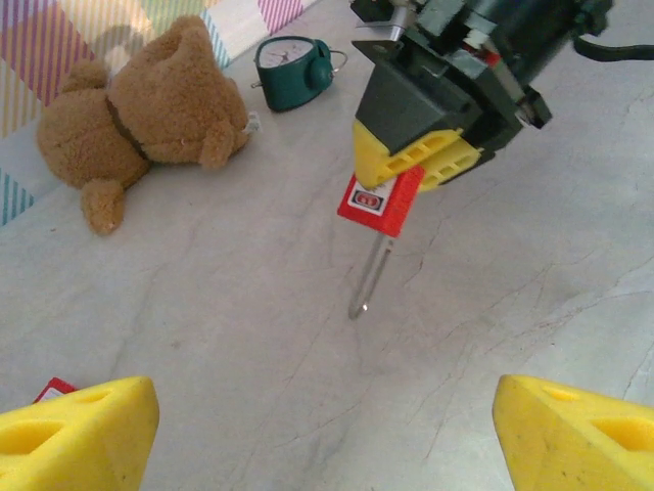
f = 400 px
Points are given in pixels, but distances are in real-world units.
How far from the spot at column 121, row 242 is the spot at column 516, row 212? No need to be exact. Don't use digits.
thirty-eight centimetres

How far away does the spot at column 265, row 211 sit from the point where this was shot? No need to be exact. Don't use digits.
thirty-nine centimetres

I want to know how far the spot at column 615, row 425 is from the camera. No need to be exact. Don't use digits.
seven centimetres

Need the farther of the spot at column 207, row 447 and the spot at column 121, row 242 from the camera.
the spot at column 121, row 242

The spot at column 417, row 49 closer than 10 centimetres to the lens? Answer yes or no.
no

Is the spot at column 516, row 212 more than 20 centimetres from where the picture was taken? Answer yes or no.
yes

The spot at column 510, row 354 is how far from the camera? No need to be exact. Don't use digits.
twenty-five centimetres

Can you estimate how far the spot at column 615, row 425 is from the spot at column 510, row 354? No need to be exact. Don't use digits.
nineteen centimetres

